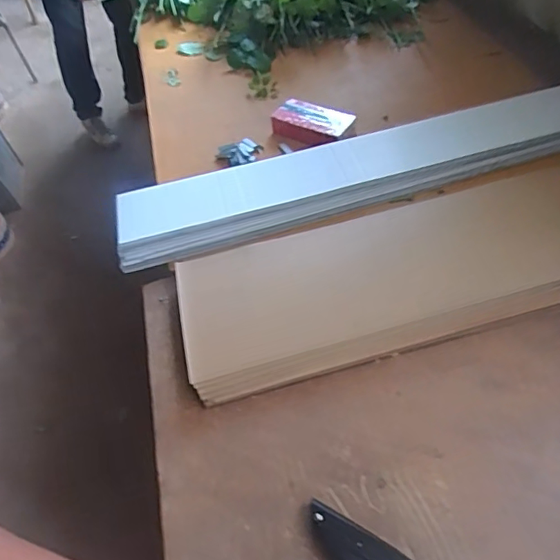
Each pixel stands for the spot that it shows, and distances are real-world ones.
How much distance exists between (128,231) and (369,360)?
417 millimetres

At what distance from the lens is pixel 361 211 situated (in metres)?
0.820

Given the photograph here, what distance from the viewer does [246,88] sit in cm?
110.1

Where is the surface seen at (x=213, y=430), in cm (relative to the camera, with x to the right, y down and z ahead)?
(-8.0, 18.5, 64.3)

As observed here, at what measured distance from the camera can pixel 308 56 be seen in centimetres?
116.1

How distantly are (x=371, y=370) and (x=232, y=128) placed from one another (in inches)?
24.60

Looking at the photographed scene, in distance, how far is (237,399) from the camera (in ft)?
2.143

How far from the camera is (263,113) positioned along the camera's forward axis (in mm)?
1045

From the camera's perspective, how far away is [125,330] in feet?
5.296

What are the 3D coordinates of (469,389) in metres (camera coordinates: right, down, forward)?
(0.235, 0.136, 0.625)

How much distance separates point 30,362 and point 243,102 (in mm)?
1058

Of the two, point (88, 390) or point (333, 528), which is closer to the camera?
point (333, 528)

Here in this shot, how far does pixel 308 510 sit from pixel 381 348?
0.213 meters

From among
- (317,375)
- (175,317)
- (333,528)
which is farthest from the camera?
(175,317)

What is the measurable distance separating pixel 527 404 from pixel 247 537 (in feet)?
1.180

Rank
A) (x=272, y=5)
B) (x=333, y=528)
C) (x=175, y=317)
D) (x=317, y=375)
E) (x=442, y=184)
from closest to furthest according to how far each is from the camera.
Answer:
(x=333, y=528) < (x=317, y=375) < (x=175, y=317) < (x=442, y=184) < (x=272, y=5)

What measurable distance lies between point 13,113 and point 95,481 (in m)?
1.748

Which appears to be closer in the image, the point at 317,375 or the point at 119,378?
the point at 317,375

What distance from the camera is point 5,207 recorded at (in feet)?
6.431

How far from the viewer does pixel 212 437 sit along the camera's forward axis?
637 millimetres

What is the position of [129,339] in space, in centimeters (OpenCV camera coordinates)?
(-45.8, 17.9, 160.0)

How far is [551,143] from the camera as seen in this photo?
2.787ft
